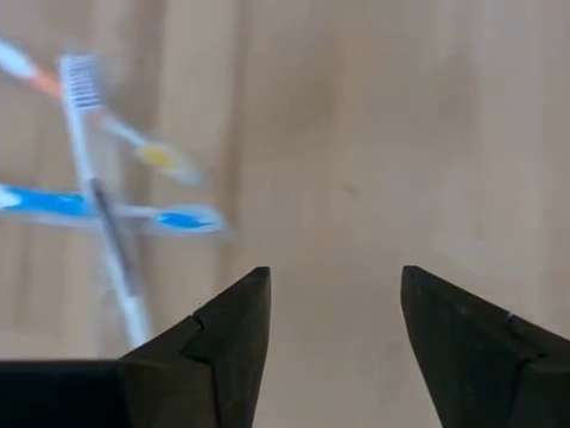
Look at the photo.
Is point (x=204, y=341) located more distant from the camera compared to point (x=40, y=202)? No.
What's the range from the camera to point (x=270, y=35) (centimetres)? The z-distance from the camera to point (x=270, y=35) is 19 centimeters.
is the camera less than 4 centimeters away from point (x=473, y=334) No.
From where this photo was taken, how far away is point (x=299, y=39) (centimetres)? Point (x=299, y=39) lies at roughly 19 centimeters from the camera.
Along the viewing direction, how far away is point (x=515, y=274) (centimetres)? The z-distance from the camera to point (x=515, y=274) is 16 centimeters.
